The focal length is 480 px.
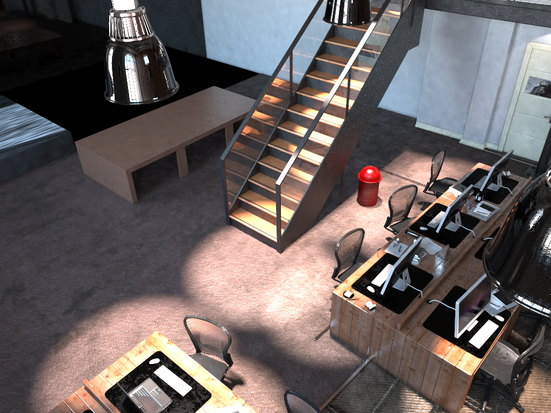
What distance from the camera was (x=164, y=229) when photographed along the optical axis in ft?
26.3

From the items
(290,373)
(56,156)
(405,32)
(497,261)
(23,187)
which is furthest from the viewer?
(56,156)

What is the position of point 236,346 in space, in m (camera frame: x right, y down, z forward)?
(-0.49, 1.76, 6.03)

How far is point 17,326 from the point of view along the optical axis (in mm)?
6360

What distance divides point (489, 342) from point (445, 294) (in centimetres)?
76

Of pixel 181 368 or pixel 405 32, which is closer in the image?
pixel 181 368

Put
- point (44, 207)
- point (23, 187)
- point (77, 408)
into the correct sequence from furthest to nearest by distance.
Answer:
point (23, 187), point (44, 207), point (77, 408)

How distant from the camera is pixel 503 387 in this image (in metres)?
5.03

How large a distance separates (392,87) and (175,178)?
18.6ft

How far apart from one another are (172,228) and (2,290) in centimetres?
264

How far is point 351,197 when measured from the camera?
8679 millimetres

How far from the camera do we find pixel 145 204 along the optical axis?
8638 millimetres

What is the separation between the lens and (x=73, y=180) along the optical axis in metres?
9.35

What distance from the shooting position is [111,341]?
612 cm

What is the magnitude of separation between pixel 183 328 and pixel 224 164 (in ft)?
8.32

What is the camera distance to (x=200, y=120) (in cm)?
975

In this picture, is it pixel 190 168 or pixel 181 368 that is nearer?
pixel 181 368

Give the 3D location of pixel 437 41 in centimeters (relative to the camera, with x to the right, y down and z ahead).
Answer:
(333, -339, 982)

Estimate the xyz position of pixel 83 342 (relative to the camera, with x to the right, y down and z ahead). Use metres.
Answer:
(-2.47, 1.74, 6.12)

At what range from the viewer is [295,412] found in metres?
4.42

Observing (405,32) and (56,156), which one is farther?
(56,156)

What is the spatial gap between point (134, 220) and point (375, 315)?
183 inches

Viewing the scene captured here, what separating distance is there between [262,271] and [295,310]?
35.7 inches
